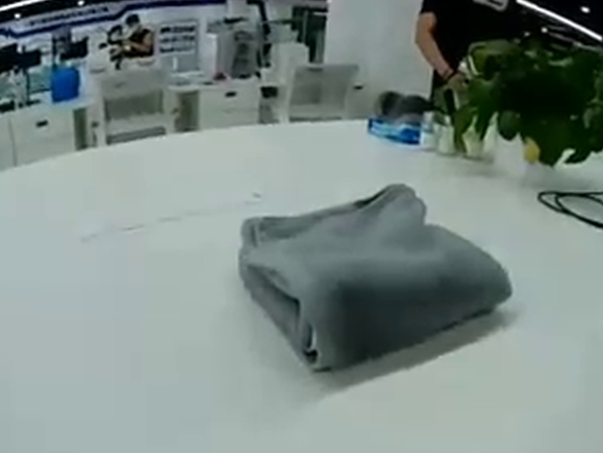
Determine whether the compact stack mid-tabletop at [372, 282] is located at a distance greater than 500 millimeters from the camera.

no

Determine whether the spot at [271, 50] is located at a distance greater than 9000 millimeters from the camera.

no

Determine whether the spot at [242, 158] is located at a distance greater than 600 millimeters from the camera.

yes

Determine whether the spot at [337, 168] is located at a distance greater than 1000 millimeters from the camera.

no

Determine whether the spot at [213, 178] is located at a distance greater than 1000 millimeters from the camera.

no

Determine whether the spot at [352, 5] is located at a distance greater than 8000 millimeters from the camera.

no

